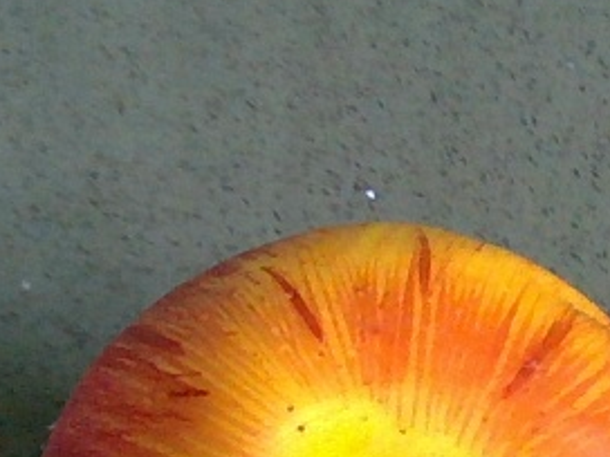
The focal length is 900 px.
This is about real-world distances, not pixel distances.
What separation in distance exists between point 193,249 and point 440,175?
0.260 feet

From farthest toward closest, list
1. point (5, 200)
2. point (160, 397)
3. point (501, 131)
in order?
point (501, 131) → point (5, 200) → point (160, 397)

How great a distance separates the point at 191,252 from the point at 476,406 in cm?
19.1

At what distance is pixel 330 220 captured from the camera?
0.266m

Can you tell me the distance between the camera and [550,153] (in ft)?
0.934

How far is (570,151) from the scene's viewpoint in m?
0.286

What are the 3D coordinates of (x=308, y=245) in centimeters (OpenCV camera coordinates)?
(0.0, 0.2, 8.3)

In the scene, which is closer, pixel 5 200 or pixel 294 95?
pixel 5 200

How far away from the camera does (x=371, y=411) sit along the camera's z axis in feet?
0.238

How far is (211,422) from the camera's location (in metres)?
0.070

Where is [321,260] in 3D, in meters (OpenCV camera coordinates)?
(0.001, 0.003, 0.080)

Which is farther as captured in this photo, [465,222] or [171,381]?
[465,222]

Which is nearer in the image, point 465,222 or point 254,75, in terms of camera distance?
point 465,222

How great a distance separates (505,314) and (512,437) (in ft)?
0.035

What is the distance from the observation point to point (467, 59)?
30.7cm

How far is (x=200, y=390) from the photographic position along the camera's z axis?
72 mm

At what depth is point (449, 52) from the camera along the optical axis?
30.9cm

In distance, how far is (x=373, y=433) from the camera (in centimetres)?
7.2

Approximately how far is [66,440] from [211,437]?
0.014m

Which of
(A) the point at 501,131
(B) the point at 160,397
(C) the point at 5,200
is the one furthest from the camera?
(A) the point at 501,131

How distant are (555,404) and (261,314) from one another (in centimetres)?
2.5

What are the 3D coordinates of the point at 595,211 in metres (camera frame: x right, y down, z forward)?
(0.087, -0.005, 0.272)

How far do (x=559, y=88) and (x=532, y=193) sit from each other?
0.046 metres
